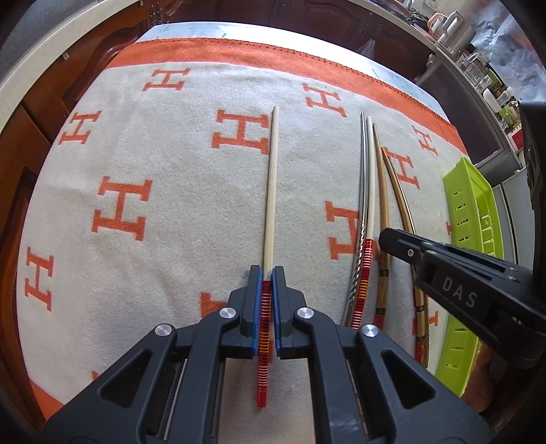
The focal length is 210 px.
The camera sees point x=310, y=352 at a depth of 0.066m.
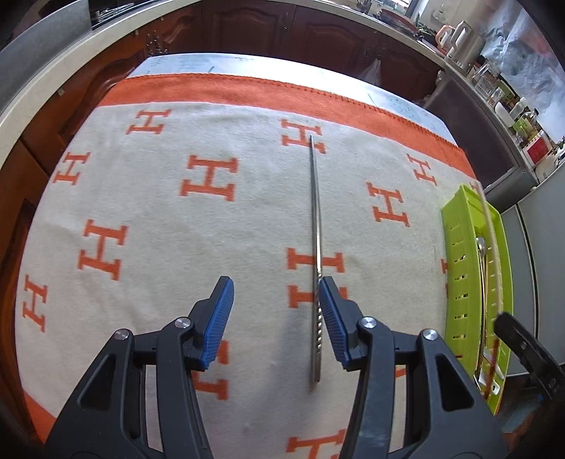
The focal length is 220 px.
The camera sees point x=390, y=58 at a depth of 0.650m.
